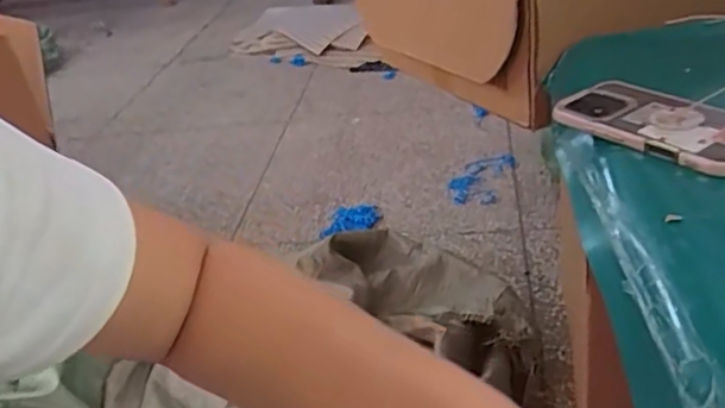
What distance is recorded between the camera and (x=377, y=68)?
2.818 m

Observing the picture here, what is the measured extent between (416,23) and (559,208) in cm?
112.0

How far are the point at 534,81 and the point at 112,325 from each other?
56.5 cm

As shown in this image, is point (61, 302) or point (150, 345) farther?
point (150, 345)

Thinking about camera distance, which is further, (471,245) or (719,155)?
(471,245)

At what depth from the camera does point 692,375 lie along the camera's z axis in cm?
34.1

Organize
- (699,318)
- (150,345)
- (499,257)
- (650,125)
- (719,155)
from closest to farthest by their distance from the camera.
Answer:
(150,345) → (699,318) → (719,155) → (650,125) → (499,257)

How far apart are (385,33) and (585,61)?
0.953 feet

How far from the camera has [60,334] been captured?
24.9 cm

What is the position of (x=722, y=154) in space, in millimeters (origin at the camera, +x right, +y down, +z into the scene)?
(251, -35, 478)

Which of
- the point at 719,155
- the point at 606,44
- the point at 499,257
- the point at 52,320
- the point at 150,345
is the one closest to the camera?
the point at 52,320

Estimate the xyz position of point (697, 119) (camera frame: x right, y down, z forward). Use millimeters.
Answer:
(254, -64, 520)

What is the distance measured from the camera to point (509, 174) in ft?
6.837

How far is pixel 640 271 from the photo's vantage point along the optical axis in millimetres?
418

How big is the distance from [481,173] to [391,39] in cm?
122.7

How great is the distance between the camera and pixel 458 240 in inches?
71.50

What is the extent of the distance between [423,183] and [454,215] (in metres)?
0.215

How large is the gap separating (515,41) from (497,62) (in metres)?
0.035

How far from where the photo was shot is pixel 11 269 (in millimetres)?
229

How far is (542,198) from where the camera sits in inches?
74.22

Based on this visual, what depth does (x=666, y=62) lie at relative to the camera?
0.643m

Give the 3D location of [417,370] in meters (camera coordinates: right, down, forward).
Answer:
(0.020, 0.060, 0.250)

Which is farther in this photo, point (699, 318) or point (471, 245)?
point (471, 245)
